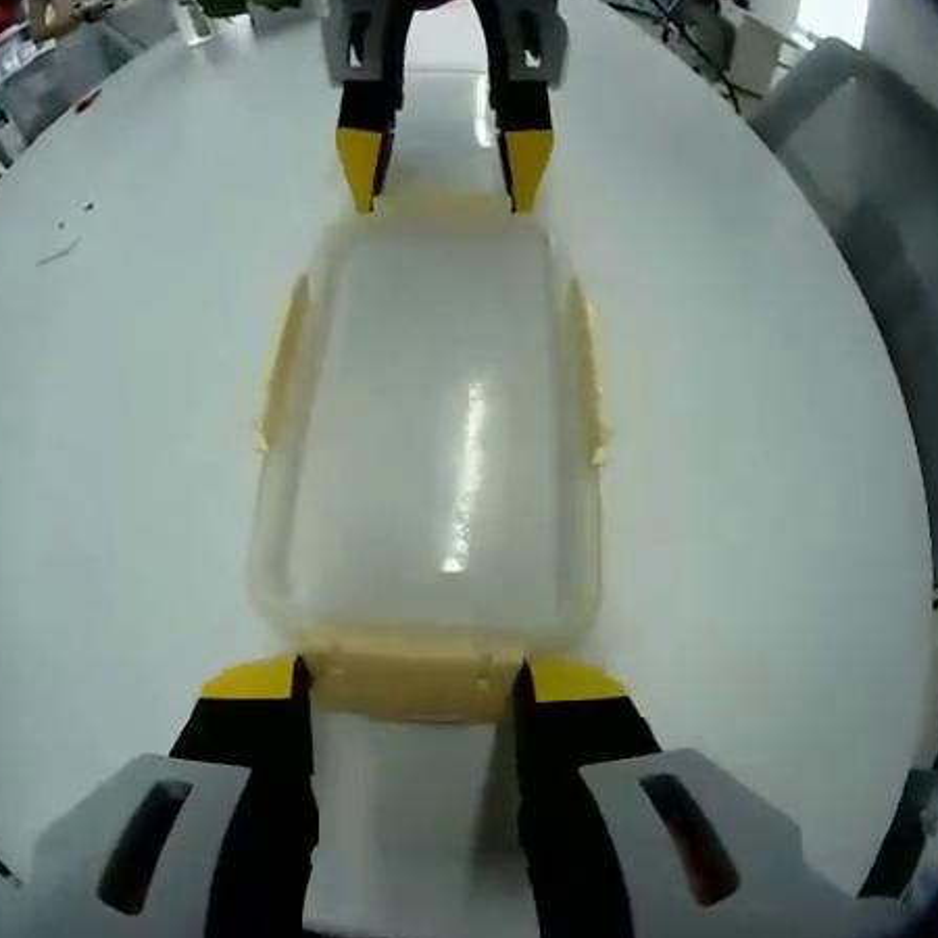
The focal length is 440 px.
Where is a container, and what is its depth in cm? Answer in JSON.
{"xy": [428, 542], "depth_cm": 14.2}
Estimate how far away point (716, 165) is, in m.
0.210
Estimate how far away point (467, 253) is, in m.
0.185
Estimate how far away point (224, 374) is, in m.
0.177
